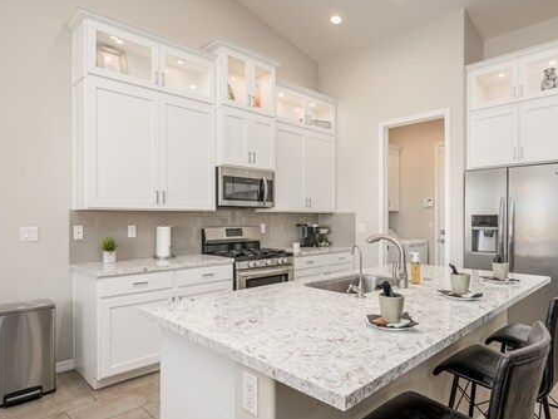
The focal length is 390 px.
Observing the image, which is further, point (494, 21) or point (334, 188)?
point (334, 188)

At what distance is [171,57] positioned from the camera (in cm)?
362

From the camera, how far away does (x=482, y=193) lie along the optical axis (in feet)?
12.8

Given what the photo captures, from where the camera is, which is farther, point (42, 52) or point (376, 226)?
point (376, 226)

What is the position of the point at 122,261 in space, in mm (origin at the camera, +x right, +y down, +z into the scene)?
(-1378, 463, 3446)

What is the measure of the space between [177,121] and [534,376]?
10.8ft

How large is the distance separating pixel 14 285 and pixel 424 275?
3055 millimetres

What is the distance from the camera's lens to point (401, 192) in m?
6.40

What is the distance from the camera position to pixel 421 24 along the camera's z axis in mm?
4454

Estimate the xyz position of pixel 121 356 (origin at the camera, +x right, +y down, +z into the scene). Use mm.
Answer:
(-1198, 1124, 2947)

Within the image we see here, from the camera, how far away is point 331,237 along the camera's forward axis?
5.39 metres

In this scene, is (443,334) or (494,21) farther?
(494,21)

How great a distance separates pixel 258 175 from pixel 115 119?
155 cm

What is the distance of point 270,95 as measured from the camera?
14.3ft

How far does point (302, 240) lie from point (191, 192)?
78.7 inches

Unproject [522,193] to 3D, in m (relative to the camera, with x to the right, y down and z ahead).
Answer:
(2.31, -0.15, 3.63)

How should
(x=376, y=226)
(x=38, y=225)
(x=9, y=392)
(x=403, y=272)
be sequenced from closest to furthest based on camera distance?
(x=403, y=272)
(x=9, y=392)
(x=38, y=225)
(x=376, y=226)

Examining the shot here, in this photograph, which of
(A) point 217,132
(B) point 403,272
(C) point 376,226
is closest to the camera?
(B) point 403,272

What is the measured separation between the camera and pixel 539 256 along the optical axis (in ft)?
11.5

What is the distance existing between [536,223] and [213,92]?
3307mm

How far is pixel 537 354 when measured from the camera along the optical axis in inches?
37.0

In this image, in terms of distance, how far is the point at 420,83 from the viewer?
4.46m

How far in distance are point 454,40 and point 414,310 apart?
363 centimetres
